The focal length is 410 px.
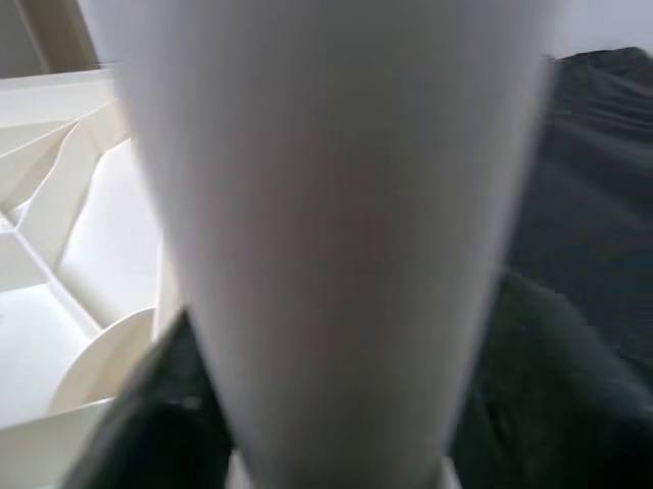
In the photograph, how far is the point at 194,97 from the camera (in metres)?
0.047

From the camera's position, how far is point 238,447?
0.215ft

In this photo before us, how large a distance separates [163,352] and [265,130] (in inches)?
1.53

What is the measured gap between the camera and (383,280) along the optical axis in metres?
0.054

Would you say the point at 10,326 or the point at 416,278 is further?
the point at 10,326

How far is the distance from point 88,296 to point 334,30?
19.0cm

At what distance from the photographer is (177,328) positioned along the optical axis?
6.9 cm

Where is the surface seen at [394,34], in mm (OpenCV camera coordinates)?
(7, -21, 41)

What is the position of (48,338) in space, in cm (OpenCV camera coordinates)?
(-11.2, 4.0, 16.6)

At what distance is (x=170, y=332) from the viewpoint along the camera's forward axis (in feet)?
0.224

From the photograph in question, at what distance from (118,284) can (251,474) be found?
157mm

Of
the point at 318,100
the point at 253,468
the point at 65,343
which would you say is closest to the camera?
the point at 318,100

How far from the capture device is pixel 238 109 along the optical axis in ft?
0.151

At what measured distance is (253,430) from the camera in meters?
0.063

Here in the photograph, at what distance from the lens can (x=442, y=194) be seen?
0.051m

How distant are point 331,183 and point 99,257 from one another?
20.6 centimetres

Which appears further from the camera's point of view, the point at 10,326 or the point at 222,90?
the point at 10,326

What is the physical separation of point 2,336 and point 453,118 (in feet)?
0.640

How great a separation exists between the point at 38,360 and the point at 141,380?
0.419 ft

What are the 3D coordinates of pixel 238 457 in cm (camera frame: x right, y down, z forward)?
(-1.4, 3.5, 6.6)

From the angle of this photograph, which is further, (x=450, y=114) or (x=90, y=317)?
(x=90, y=317)

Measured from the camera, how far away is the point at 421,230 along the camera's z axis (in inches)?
2.07

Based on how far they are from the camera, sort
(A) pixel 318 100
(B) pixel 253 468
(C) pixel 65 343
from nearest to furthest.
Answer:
(A) pixel 318 100
(B) pixel 253 468
(C) pixel 65 343
